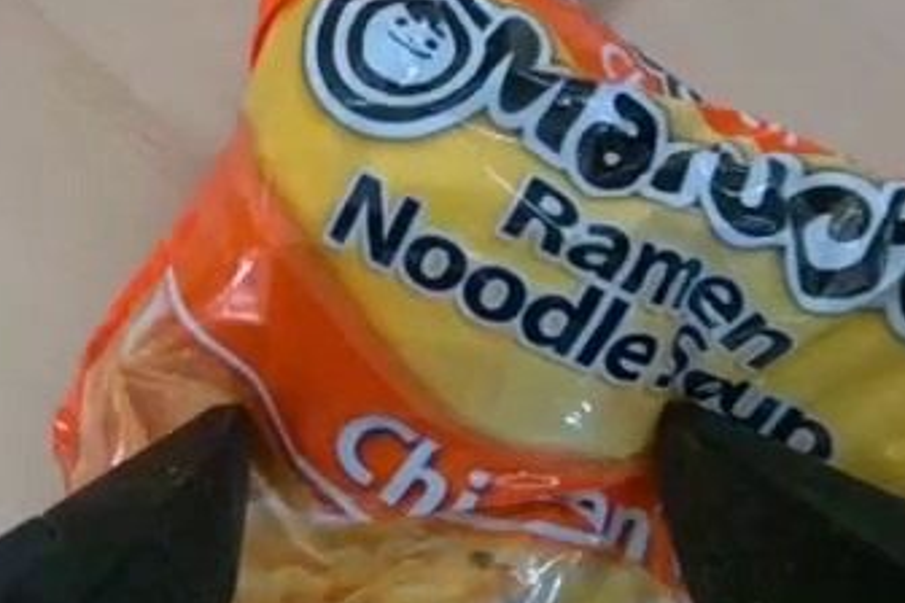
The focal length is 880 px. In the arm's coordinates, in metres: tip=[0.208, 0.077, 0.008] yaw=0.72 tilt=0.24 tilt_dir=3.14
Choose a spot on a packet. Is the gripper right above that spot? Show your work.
Packet: pixel (505, 249)
Going straight down, the gripper lands at: (473, 443)
Gap right in the picture ≈ 0.004 m
Gap up in the picture ≈ 0.027 m
Picture right, in the arm's axes = (cos(yaw), sin(yaw)) = (cos(0.72), sin(0.72)) = (0.752, 0.659)
Picture up, in the arm's axes = (-sin(yaw), cos(yaw)) = (-0.659, 0.752)
Move = gap right × picture right + gap up × picture up = 0.004 × (0.752, 0.659) + 0.027 × (-0.659, 0.752) = (-0.015, 0.023) m
New position = tip + move = (0.208, 0.077) + (-0.015, 0.023) = (0.193, 0.100) m
Distance to move = √((-0.015)² + 0.023²) = 0.027 m
Lined up (within 0.02 m)? 0.027 ≥ 0.02, so no
